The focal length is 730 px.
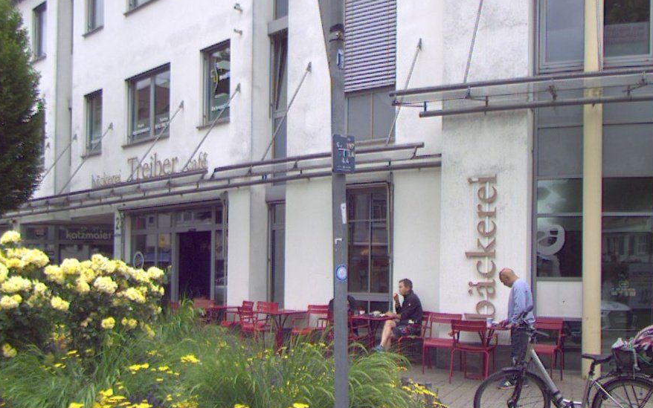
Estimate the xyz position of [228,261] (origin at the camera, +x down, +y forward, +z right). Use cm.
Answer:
(113, 1471, -201)

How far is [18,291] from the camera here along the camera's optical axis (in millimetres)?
6413

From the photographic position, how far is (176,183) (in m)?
16.1

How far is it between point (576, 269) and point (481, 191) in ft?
5.72

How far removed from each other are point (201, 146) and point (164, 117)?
165 cm

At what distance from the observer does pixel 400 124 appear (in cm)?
1230

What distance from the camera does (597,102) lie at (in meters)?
11.4

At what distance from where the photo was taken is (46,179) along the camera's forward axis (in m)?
20.9

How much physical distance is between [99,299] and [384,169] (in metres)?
6.27

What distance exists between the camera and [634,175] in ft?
36.6

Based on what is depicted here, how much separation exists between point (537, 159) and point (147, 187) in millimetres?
9195

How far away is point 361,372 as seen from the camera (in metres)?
4.98

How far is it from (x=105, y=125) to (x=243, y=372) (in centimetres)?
1492

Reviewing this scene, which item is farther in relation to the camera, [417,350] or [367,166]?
[367,166]

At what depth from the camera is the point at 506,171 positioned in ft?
36.7

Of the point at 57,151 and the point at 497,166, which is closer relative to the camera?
the point at 497,166

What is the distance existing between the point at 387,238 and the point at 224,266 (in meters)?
4.05

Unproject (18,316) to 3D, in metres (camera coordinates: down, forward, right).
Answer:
(0.96, 6.29, -2.76)

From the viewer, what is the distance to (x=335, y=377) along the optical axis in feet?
14.9

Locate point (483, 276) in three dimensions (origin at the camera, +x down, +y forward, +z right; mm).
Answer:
(1057, 11177, 2330)

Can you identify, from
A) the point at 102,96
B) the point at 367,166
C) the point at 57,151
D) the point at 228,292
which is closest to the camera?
the point at 367,166

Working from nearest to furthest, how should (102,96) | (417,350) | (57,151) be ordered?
(417,350), (102,96), (57,151)
